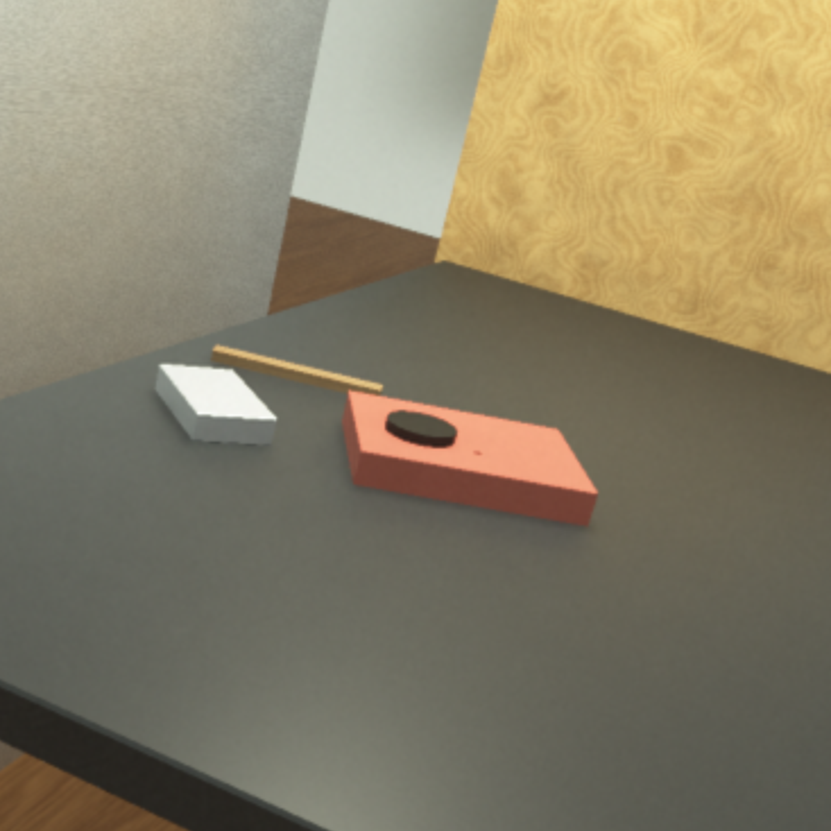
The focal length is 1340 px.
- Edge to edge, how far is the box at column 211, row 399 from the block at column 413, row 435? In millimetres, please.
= 55
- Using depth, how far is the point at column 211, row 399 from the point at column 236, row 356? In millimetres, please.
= 161
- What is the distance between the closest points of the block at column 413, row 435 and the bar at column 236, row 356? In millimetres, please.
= 68
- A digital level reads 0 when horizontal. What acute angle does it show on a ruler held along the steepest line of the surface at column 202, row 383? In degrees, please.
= 0
